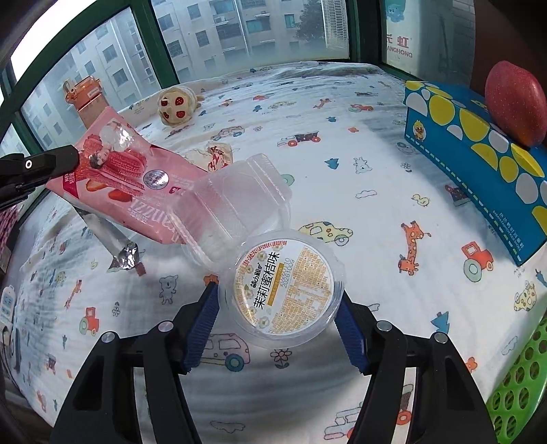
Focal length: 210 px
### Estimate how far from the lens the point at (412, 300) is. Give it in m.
0.117

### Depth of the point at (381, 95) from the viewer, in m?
0.316

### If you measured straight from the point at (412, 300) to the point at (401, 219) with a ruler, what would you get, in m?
0.071

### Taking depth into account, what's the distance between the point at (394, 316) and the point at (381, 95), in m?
0.412

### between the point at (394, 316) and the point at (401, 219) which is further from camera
point at (401, 219)

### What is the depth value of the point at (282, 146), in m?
0.245

